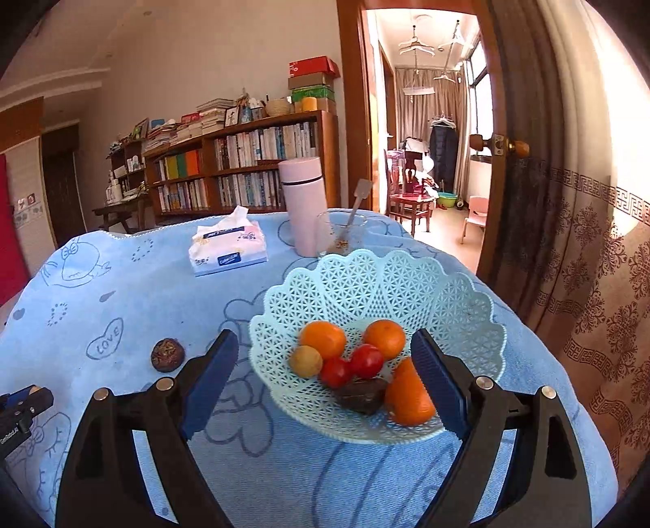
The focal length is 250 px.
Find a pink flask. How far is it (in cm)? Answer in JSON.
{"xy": [301, 175], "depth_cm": 34.4}
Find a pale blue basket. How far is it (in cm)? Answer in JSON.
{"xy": [360, 288], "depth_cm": 28.2}
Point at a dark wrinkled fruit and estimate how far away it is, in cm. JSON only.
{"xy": [362, 397], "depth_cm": 15.7}
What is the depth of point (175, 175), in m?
1.66
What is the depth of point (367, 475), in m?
0.12
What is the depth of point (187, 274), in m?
0.37
